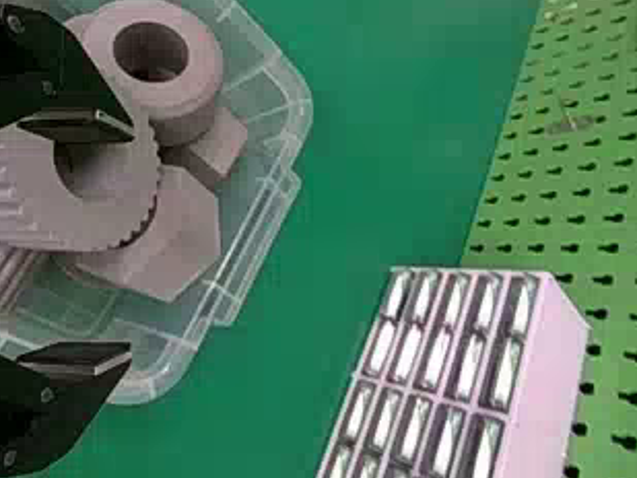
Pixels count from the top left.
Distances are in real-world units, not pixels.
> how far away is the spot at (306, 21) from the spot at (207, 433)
About 49.9 cm, straight-line.
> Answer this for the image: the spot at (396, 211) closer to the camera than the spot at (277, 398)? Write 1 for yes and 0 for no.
0
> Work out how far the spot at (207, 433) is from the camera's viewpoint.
I'd say 45.4 cm.
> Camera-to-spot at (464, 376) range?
The depth is 47.8 cm.
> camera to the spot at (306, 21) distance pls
The camera is 56.5 cm from the spot at (306, 21).
